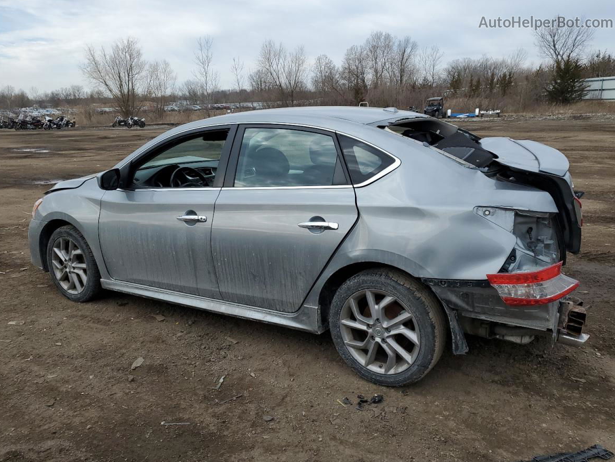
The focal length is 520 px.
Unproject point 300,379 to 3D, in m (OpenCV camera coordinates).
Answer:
(-0.05, 0.99, 3.49)

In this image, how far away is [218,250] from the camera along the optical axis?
374cm

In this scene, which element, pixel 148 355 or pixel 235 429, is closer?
pixel 235 429

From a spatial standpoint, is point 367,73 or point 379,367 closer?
point 379,367

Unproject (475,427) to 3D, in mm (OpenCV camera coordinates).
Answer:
(944, 1102, 2933)

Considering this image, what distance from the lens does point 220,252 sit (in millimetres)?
3731

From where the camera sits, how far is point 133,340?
412 cm

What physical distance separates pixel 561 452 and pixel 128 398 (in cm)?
253

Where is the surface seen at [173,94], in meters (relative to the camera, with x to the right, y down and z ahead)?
(-16.85, -17.16, 66.22)

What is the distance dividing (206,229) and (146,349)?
1.05 metres

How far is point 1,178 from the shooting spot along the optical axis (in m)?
14.2

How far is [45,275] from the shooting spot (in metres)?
5.72

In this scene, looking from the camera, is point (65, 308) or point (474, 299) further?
point (65, 308)

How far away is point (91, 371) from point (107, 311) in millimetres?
1085

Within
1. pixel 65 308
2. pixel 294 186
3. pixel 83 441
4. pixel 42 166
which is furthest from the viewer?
pixel 42 166

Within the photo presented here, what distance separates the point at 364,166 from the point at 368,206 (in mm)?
285

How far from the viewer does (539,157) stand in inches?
140

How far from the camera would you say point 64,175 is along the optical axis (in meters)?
14.7

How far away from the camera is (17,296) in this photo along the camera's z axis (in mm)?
5103

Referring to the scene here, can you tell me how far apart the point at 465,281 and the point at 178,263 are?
2.17 metres

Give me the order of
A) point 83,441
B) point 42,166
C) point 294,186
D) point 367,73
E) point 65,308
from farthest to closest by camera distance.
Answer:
point 367,73
point 42,166
point 65,308
point 294,186
point 83,441

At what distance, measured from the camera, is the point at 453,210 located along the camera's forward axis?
9.67 ft

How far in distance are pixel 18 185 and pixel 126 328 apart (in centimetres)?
1021
